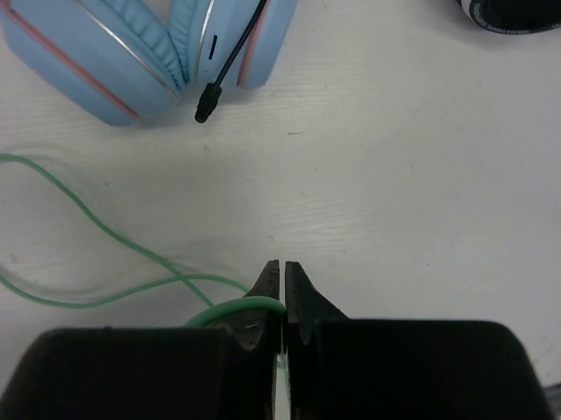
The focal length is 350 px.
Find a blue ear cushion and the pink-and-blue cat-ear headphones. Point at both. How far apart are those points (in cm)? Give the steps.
Blue ear cushion: pixel (135, 13), depth ~ 14.5 cm
Pink-and-blue cat-ear headphones: pixel (125, 66), depth ~ 14.8 cm
Offset across the image ~ 2.2 cm
Depth offset = 14.8 - 14.5 = 0.3 cm
Straight-line distance = sqrt(offset across the image**2 + depth offset**2) = sqrt(2.2**2 + 0.3**2) = 2.2 cm
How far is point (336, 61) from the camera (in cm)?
23.8
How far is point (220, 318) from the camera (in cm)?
8.2
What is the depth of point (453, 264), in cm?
29.1
